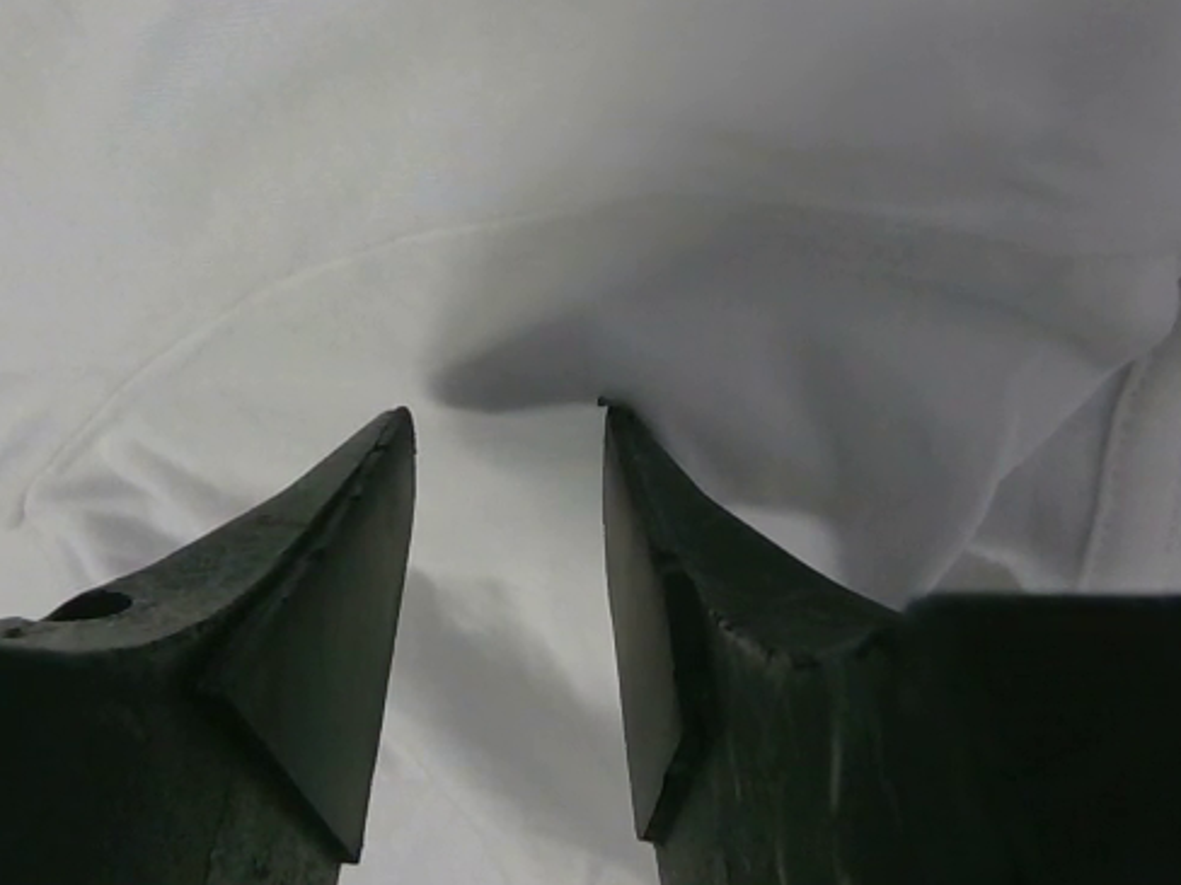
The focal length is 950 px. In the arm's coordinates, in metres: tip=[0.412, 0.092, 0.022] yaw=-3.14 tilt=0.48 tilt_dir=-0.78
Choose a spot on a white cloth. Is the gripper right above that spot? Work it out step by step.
White cloth: at (770, 93)
Spot straight below the gripper: (518, 416)
Gap right in the picture ~ 0.034 m
Gap up in the picture ~ 0.059 m
Picture right, in the arm's axes = (cos(yaw), sin(yaw)) = (cos(-3.14), sin(-3.14)) = (-1.000, -0.002)
Picture up, in the arm's axes = (-sin(yaw), cos(yaw)) = (0.002, -1.000)
Move = gap right * picture right + gap up * picture up = 0.034 * (-1.000, -0.002) + 0.059 * (0.002, -1.000) = (-0.034, -0.059) m
New position = tip + move = (0.412, 0.092) + (-0.034, -0.059) = (0.378, 0.033) m
Length of the move = sqrt((-0.034)**2 + (-0.059)**2) = 0.068 m
Lined up (within 0.02 m)? 0.068 >= 0.02, so no
